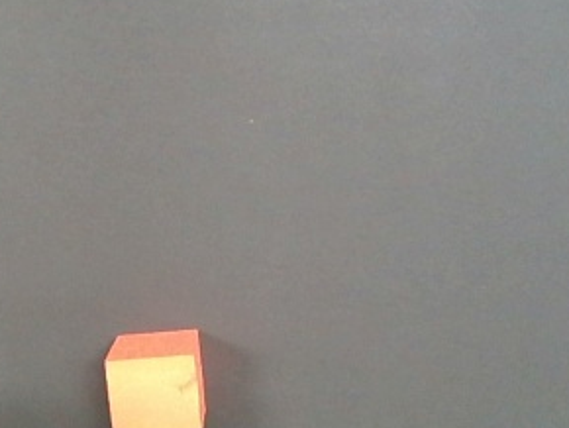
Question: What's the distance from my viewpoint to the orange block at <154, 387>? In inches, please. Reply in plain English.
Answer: The orange block at <154, 387> is at a depth of 19.6 in.

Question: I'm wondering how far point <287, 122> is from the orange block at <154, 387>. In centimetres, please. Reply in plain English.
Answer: The distance separating the orange block at <154, 387> and point <287, 122> is roughly 20.5 cm.

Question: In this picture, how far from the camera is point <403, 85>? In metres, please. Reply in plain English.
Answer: Point <403, 85> sits 0.544 m from the camera.

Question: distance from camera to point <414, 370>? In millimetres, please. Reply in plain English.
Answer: Point <414, 370> sits 570 mm from the camera.

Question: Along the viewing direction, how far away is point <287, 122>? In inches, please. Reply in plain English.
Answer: Relative to the camera, point <287, 122> sits at a depth of 21.3 in.

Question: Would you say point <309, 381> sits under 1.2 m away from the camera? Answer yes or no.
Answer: Yes.

